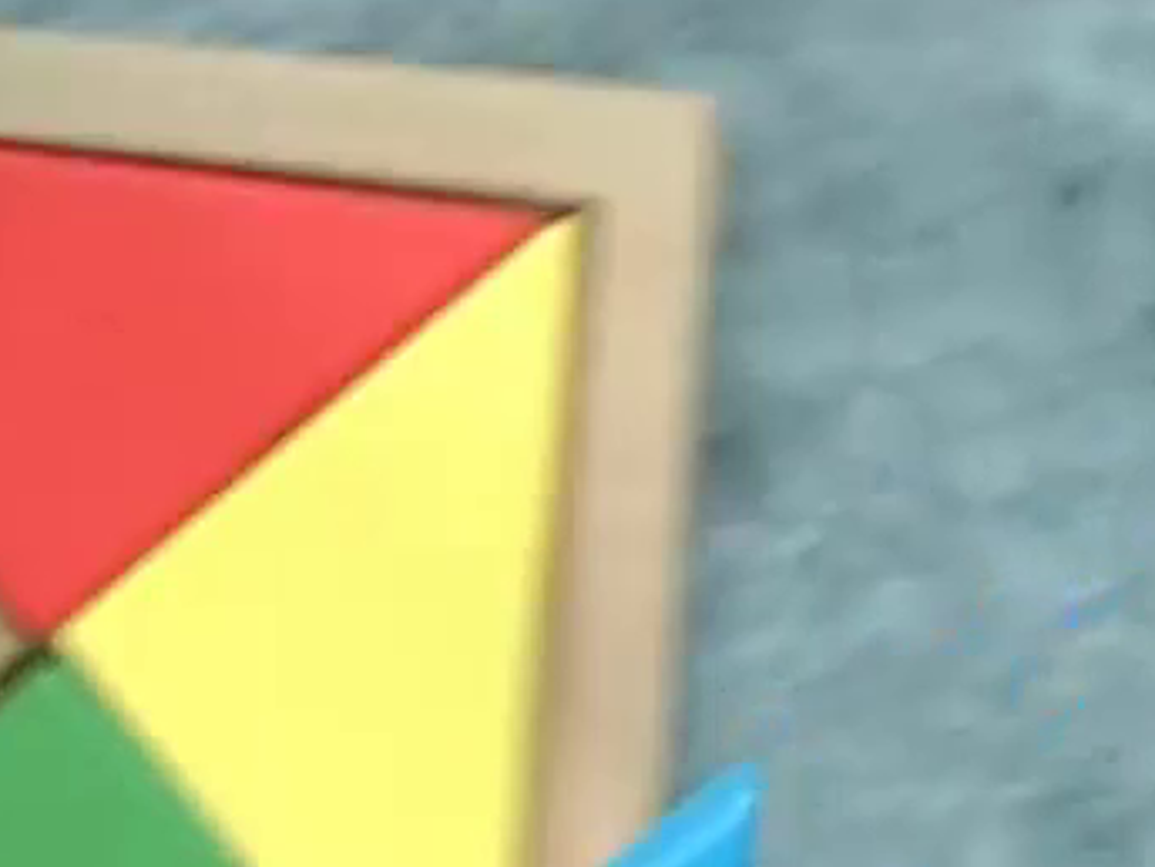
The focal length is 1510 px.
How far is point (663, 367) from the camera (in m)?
0.14
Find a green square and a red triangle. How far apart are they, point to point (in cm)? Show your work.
Green square: at (41, 841), depth ≈ 15.9 cm
Red triangle: at (65, 337), depth ≈ 14.6 cm
Difference in the image plane ≈ 5.1 cm
Depth difference = 15.9 - 14.6 = 1.3 cm
Distance = sqrt(difference in the image plane^2 + depth difference^2) = sqrt(5.1^2 + 1.3^2) = 5.3 cm
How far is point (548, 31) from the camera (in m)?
0.14
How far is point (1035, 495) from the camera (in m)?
0.14
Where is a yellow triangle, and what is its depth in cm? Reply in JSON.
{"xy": [320, 653], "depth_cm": 15.0}
